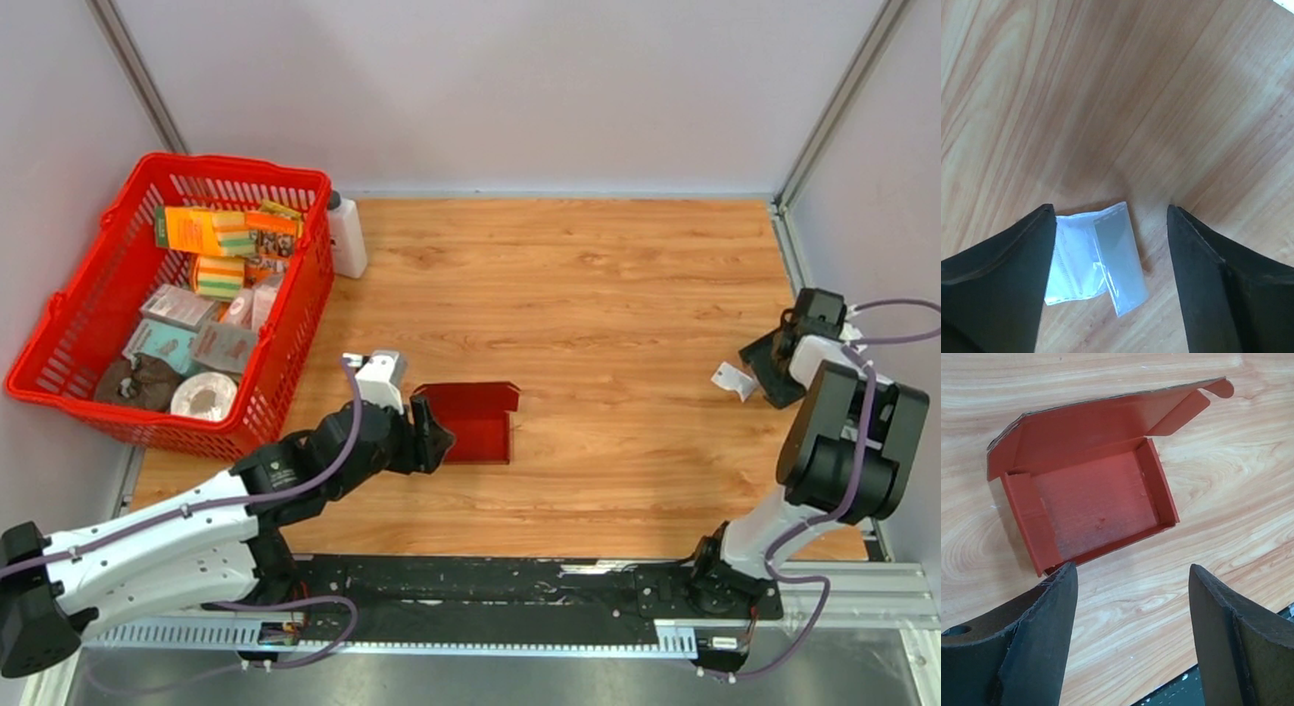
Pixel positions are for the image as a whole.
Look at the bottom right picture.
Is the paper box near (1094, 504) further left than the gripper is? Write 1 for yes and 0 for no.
1
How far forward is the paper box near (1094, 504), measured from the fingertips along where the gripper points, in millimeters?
115 millimeters
